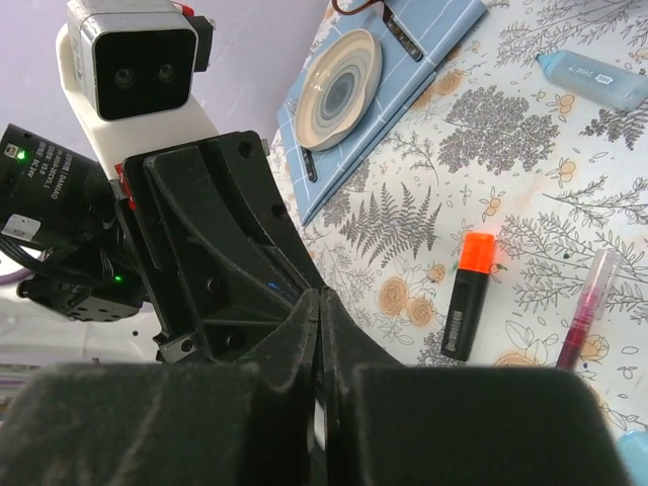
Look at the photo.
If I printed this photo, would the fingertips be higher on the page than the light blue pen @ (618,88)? no
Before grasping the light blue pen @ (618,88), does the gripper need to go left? no
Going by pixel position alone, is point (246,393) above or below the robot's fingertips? below
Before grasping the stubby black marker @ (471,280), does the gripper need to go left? no
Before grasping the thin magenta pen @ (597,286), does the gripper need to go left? no
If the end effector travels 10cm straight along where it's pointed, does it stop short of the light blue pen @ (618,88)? yes
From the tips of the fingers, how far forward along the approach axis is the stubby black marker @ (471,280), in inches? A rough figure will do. about 4in
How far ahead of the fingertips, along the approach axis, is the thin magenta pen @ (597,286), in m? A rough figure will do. about 0.07m
